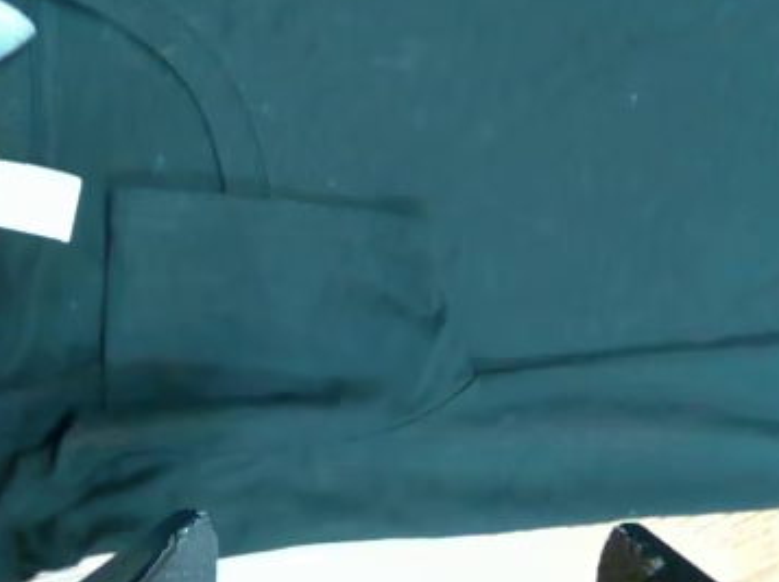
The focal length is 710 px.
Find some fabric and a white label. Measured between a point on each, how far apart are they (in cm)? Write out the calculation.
Fabric: at (544, 166), depth ≈ 37.9 cm
White label: at (29, 195), depth ≈ 29.4 cm
Difference in the image plane ≈ 23.1 cm
Depth difference = 37.9 − 29.4 = 8.5 cm
Distance = √(difference in the image plane² + depth difference²) = √(23.1² + 8.5²) = 24.6 cm
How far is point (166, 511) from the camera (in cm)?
31.5
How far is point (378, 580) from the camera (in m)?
0.37
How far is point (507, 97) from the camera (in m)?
0.37
